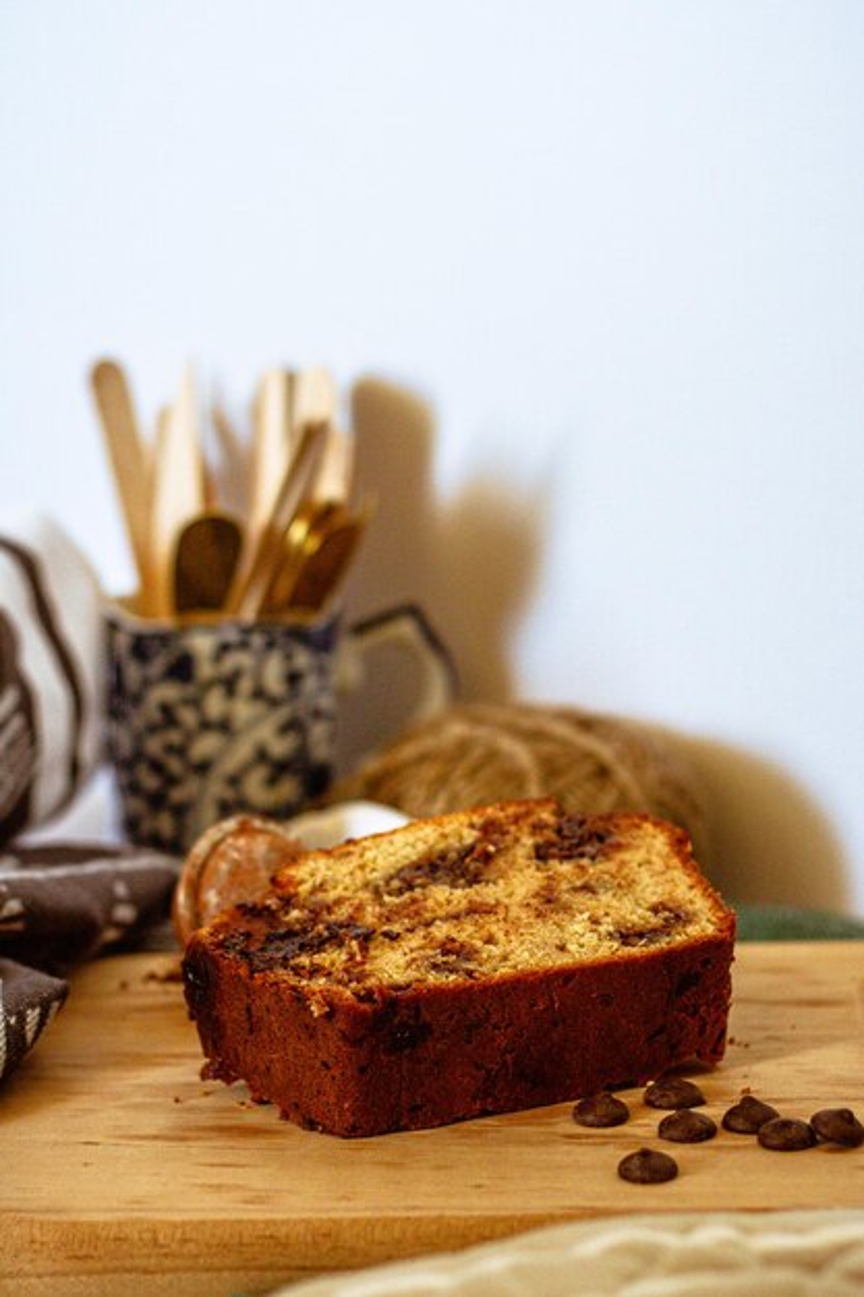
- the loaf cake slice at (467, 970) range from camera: 523 mm
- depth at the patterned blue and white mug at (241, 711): 727 mm
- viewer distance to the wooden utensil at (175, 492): 748 mm
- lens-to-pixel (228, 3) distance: 795 mm
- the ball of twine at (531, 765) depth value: 682 mm
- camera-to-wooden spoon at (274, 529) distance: 727 mm
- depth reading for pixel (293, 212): 796 mm
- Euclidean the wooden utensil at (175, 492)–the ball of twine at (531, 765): 149 mm
